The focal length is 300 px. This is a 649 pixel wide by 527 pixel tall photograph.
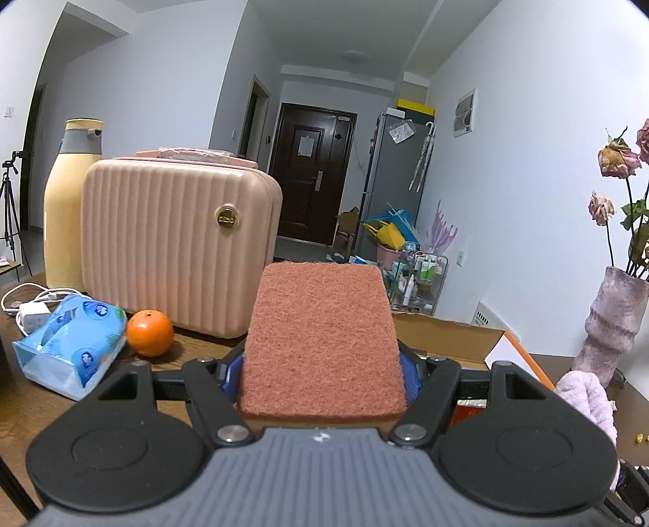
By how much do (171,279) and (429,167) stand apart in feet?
9.299

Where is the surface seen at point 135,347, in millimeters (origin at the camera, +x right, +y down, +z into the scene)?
(-229, 94, 312)

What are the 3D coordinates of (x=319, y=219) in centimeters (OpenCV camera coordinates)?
(-6.0, -79.8, 469.4)

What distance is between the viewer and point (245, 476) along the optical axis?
45mm

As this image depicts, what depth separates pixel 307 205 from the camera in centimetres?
463.2

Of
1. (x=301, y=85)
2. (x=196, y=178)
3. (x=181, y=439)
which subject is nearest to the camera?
(x=181, y=439)

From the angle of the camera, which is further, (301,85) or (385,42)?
(301,85)

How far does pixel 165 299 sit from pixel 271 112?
426.7cm

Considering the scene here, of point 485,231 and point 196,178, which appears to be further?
point 485,231

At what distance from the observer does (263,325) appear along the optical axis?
0.130 metres

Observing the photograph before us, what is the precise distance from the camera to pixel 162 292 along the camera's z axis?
37.7cm

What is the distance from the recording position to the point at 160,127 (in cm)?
226.3

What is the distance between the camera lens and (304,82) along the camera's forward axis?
404.3cm

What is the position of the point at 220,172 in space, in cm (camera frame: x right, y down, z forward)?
(-12.2, -11.7, 33.5)

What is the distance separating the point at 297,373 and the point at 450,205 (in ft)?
7.321

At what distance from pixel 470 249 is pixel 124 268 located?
5.646ft

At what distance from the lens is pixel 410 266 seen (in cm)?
206.5

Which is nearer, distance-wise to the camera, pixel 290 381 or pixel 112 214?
pixel 290 381

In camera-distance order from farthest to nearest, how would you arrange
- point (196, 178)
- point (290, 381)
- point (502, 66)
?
1. point (502, 66)
2. point (196, 178)
3. point (290, 381)

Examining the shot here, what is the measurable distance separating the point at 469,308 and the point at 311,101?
397.0 centimetres

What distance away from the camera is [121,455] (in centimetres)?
4.3

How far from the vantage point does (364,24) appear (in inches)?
90.30

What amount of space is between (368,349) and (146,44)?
3.461 metres
